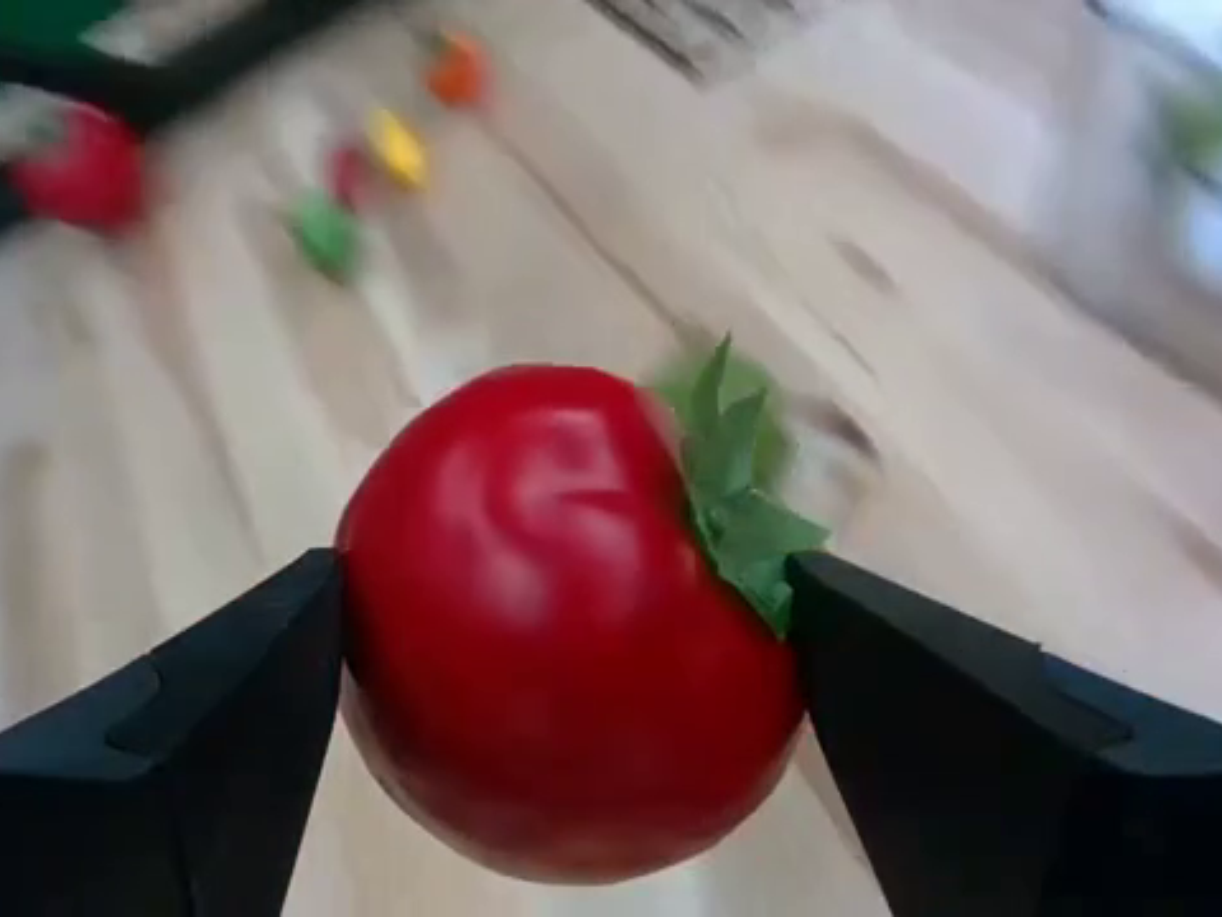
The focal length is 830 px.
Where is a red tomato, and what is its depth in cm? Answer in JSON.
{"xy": [571, 711], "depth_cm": 8.9}
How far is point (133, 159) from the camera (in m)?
0.47
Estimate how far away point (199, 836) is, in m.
0.06
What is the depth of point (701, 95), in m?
0.39
